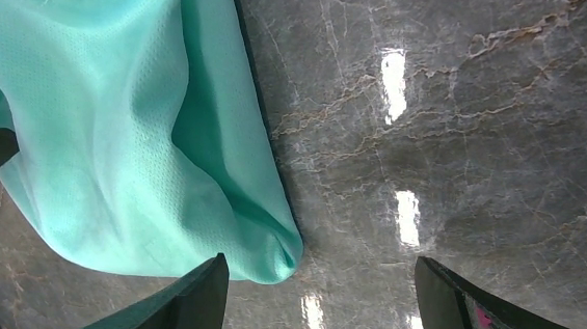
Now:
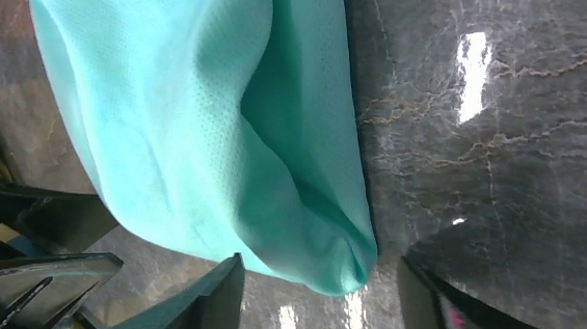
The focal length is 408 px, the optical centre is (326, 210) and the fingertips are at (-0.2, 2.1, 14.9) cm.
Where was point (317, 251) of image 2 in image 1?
[252, 248]
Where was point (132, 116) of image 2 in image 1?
[79, 159]
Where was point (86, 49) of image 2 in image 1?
[32, 108]
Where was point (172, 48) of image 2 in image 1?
[110, 98]
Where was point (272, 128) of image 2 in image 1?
[200, 151]
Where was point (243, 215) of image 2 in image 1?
[186, 226]
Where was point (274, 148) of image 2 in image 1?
[204, 168]
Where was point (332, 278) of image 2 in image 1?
[268, 269]
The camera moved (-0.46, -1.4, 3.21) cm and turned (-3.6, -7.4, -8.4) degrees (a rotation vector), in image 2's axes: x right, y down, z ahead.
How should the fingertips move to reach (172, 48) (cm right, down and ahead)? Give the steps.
In image 1: (110, 98)
Lens distortion: too large to triangulate
Estimated depth ≈ 15.3 cm
Right of the camera = (x − centre x) × depth ÷ focal length = (172 − 326) × 15.3 ÷ 408 = -5.8 cm
Down from the camera = (y − centre y) × depth ÷ focal length = (48 − 210) × 15.3 ÷ 408 = -6.1 cm
From the fingertips = (right, down, depth) − fingertips = (-5.8, -6.1, 15.3) − (-0.2, 2.1, 14.9) = (-5.6, -8.2, 0.4) cm
Between the fingers? no
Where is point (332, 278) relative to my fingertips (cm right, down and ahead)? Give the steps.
In image 1: (268, 269)
Lens distortion: small
Corrected for the turn = (268, 269) rotated by (3.6, 7.4, 8.4) degrees = (315, 237)
Parallax in y = 237 − 278 = -41 px
Pixels from centre = 237 − 210 = 27 px
Depth = (focal length × move down − pixels from centre × move ahead) ÷ parallax = (408 × (-1.4) − 27 × 3.21) ÷ (-41) = (-571.2 − 86.67) ÷ (-41) = -657.87 ÷ (-41) = 16.0 cm
Right of the camera = (x − centre x) × depth ÷ focal length = (332 − 326) × 16.0 ÷ 408 = 0.2 cm
Down from the camera = (y − centre y) × depth ÷ focal length = (278 − 210) × 16.0 ÷ 408 = 2.7 cm
From the fingertips = (right, down, depth) − fingertips = (0.2, 2.7, 16.0) − (-0.2, 2.1, 14.9) = (0.4, 0.6, 1.1) cm
Between the fingers? maybe
